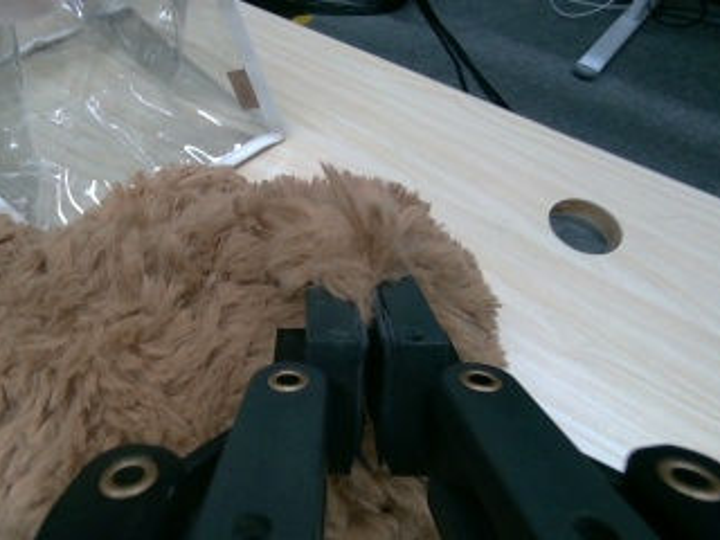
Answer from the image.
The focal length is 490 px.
Q1. Compute the norm of the vector from the surface at (219, 232) to the surface at (379, 86).
A1. About 330 mm

Q2. What's the 3D distance the surface at (606, 403) to the surface at (700, 91)?
A2. About 1659 mm

Q3. Distance of the surface at (219, 232) from the lens?
A3. About 136 mm

Q4. Which is closer to the camera if you compare the surface at (669, 428) and the surface at (379, 86)?
A4. The surface at (669, 428)

